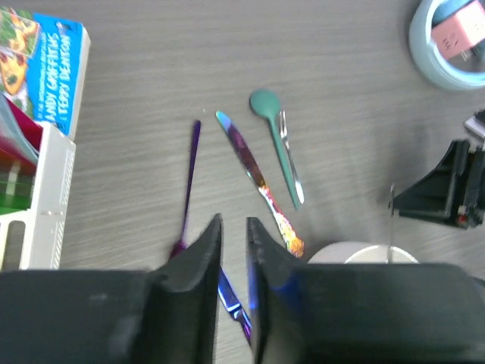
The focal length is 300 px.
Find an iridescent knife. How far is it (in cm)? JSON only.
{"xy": [295, 246], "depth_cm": 40.9}
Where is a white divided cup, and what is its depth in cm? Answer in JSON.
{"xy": [344, 252], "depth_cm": 34.9}
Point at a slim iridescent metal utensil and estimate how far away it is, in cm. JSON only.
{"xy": [228, 297], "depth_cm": 37.8}
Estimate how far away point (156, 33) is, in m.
0.39
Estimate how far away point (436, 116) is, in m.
0.51
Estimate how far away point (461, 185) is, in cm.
37.3
